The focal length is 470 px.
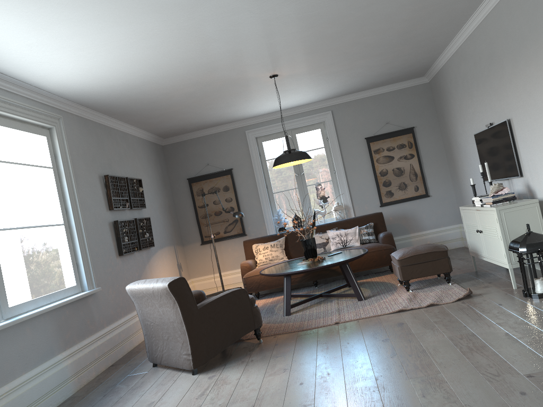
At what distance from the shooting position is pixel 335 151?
7592 mm

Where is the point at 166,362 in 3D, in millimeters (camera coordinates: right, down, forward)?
(-902, 1387, 4029)

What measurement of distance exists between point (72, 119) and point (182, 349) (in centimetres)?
282

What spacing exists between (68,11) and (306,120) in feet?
16.1

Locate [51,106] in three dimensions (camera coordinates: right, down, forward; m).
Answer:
(-2.20, -0.94, 4.70)

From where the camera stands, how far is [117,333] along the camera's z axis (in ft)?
16.2

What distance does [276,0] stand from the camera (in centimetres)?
363

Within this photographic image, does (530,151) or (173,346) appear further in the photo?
(530,151)

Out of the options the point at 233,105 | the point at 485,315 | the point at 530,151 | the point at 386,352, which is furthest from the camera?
the point at 233,105

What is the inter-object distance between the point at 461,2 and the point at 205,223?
4.95 m

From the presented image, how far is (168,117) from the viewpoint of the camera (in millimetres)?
6526

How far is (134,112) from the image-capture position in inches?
232

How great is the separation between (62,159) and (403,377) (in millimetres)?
3707

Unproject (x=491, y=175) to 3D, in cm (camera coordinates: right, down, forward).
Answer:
(260, -29, 555)

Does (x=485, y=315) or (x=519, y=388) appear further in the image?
(x=485, y=315)

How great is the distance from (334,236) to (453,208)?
6.97 ft

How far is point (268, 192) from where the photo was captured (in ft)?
25.5

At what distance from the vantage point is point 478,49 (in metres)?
5.23

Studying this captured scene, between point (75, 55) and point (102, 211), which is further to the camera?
point (102, 211)

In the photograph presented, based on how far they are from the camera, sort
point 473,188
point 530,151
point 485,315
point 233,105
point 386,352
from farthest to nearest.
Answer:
1. point 233,105
2. point 473,188
3. point 530,151
4. point 485,315
5. point 386,352

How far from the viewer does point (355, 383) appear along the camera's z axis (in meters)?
2.90

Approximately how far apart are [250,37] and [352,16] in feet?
3.13

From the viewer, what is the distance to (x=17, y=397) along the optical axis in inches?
131
